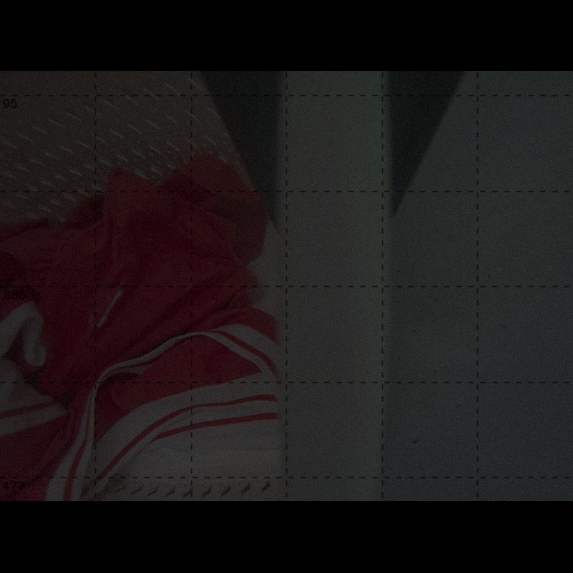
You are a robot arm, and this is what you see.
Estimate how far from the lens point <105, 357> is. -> ~8.0 inches
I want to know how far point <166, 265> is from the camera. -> ~7.5 inches
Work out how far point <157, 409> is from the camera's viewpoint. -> ~8.0 inches
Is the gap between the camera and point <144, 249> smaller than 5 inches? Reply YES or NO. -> NO
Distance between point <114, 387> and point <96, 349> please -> ~1.1 inches
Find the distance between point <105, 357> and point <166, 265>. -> ~3.0 inches
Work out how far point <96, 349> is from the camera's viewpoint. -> ~7.9 inches
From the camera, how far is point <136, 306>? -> ~7.6 inches
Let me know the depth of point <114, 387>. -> ~8.0 inches
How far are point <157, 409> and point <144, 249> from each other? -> ~4.2 inches
